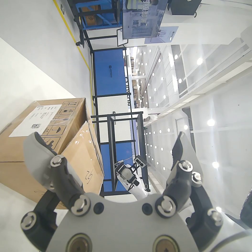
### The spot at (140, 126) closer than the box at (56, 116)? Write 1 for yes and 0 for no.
0

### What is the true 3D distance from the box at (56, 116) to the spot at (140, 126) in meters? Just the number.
0.96

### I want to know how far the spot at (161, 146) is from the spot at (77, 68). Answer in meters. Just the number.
5.58

